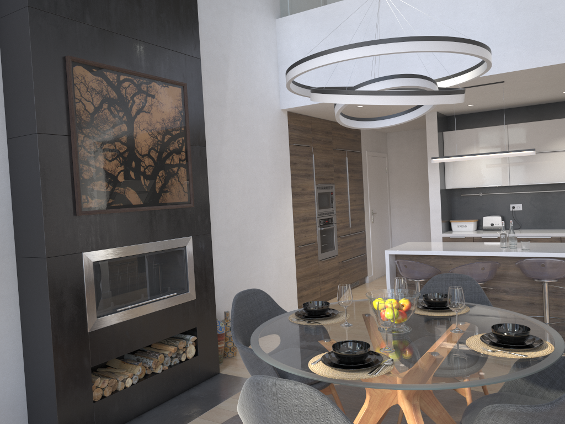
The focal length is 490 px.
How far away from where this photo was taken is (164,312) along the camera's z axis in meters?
3.67

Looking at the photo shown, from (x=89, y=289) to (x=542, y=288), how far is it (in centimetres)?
377

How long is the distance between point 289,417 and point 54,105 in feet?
7.72

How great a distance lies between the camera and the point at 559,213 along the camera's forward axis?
6406 mm

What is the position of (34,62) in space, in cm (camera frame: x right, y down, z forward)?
(-145, -88, 286)

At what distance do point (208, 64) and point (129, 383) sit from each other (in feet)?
9.59

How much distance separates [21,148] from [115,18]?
3.67ft

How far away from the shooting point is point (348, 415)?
10.7ft

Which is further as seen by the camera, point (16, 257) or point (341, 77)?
point (341, 77)

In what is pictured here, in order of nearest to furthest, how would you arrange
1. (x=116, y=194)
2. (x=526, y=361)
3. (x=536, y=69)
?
(x=526, y=361)
(x=116, y=194)
(x=536, y=69)

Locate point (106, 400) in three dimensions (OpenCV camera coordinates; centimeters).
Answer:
(-116, 124, 322)

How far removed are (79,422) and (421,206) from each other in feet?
22.3

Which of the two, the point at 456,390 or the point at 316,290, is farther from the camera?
the point at 316,290

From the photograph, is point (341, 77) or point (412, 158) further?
point (412, 158)

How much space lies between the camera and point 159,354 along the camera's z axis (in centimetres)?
367

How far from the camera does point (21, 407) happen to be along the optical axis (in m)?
3.06

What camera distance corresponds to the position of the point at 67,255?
3009 millimetres

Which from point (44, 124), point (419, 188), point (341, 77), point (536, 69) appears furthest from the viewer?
point (419, 188)

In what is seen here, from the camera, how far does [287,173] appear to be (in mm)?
5852

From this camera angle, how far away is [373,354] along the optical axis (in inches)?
81.8

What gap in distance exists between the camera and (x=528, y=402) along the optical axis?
224 cm

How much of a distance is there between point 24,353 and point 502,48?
180 inches

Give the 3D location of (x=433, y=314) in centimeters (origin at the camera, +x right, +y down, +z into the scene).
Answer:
(85, 58, 276)
